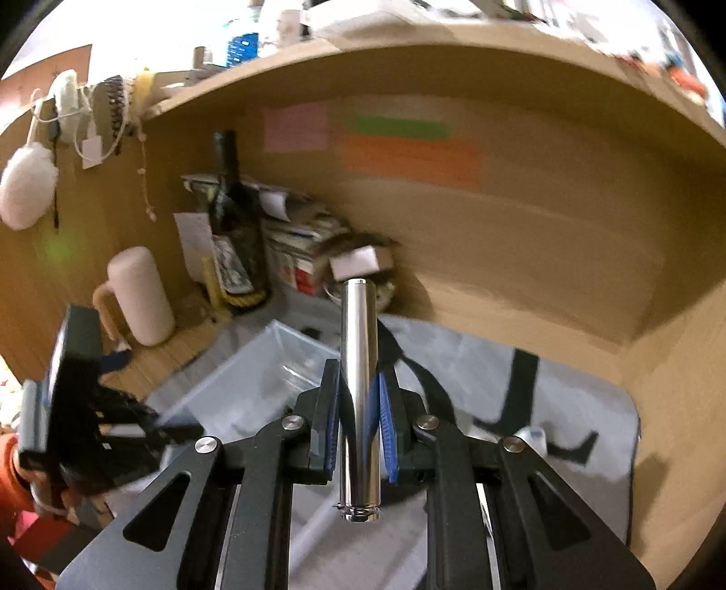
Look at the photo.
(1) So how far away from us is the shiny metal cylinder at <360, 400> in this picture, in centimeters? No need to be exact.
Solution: Looks like 10 centimeters.
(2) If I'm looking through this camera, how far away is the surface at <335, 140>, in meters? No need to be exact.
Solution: Approximately 0.39 meters.
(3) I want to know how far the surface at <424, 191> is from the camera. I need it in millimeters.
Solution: About 371 millimeters from the camera.
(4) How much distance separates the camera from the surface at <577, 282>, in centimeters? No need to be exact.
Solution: Maybe 31 centimeters.
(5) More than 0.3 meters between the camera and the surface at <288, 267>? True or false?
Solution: true
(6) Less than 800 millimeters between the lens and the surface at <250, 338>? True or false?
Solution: true
